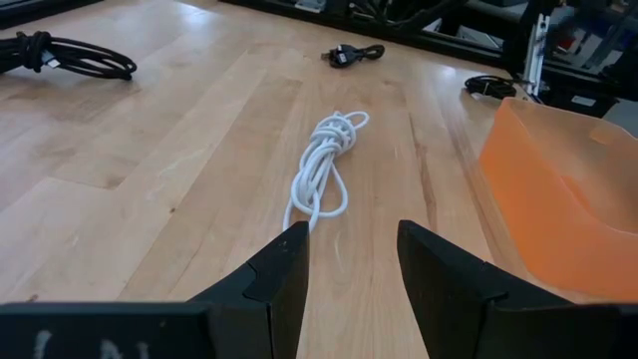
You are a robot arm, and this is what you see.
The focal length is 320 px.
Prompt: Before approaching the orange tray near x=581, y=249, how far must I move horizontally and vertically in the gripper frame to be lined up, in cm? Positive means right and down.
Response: 15.9, 5.6

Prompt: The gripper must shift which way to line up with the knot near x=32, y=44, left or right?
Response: left

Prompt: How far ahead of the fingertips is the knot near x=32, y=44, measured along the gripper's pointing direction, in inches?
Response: 8.4

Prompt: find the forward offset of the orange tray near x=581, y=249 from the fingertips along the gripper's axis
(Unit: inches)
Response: 3.3

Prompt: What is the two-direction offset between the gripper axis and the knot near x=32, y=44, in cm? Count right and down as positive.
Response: -27.0, -7.4

